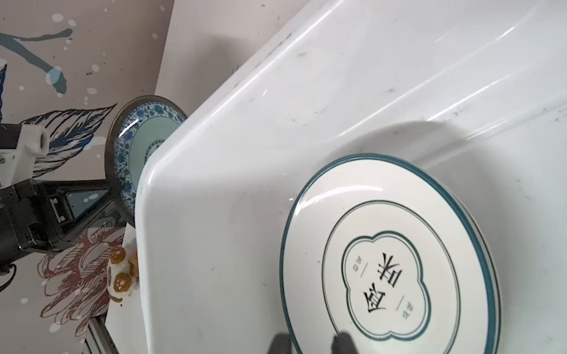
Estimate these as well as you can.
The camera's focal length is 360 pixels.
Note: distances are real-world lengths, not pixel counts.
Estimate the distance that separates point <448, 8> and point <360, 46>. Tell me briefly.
Somewhere around 48 mm.
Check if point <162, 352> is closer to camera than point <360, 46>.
no
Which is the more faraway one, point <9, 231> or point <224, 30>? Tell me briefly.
Point <224, 30>, by depth.
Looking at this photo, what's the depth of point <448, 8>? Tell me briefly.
The depth is 175 mm.
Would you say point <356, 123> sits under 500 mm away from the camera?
yes
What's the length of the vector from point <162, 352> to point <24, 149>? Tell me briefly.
Around 305 mm.
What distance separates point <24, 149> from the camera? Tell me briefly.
Roughly 440 mm from the viewpoint.
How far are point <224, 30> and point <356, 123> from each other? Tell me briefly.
301 mm
